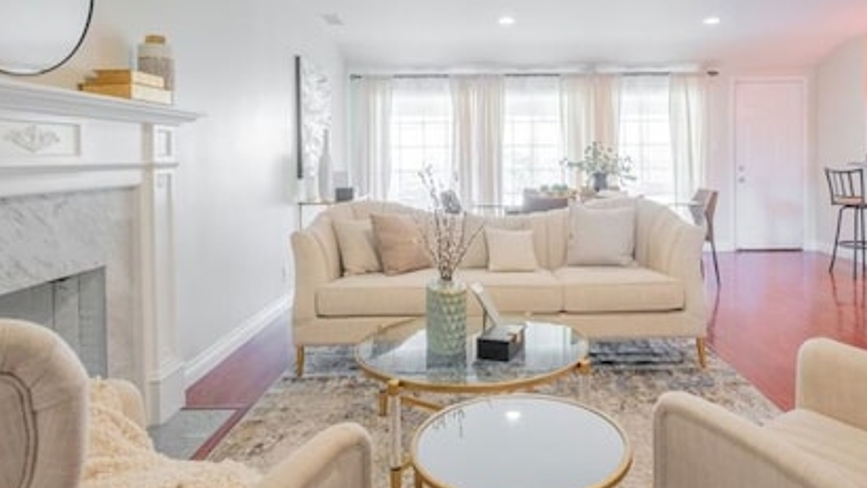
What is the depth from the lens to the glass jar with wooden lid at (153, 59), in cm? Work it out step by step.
Opposite edges: (165, 36), (166, 89)
Actual size across the line of sight ≈ 23.8 cm
Size in the image = sqrt((166 - 165)^2 + (89 - 36)^2) = 53 px
Focal length ≈ 570 px
Distance from the camera = focal length * actual size / size in the image = 570 * 23.8 / 53 = 256.0 cm
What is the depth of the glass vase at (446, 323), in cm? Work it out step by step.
Opposite edges: (446, 280), (446, 367)
Actual size across the line of sight ≈ 33.3 cm
Size in the image = 367 - 280 = 87 px
Distance from the camera = focal length * actual size / size in the image = 570 * 33.3 / 87 = 218.2 cm
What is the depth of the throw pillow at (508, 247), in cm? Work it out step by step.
Opposite edges: (486, 249), (535, 249)
Actual size across the line of sight ≈ 29.7 cm
Size in the image = 535 - 486 = 49 px
Distance from the camera = focal length * actual size / size in the image = 570 * 29.7 / 49 = 345.5 cm
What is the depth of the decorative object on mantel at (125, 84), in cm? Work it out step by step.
Opposite edges: (78, 83), (172, 97)
Actual size across the line of sight ≈ 37.5 cm
Size in the image = sqrt((172 - 78)^2 + (97 - 83)^2) = 95 px
Distance from the camera = focal length * actual size / size in the image = 570 * 37.5 / 95 = 225.0 cm
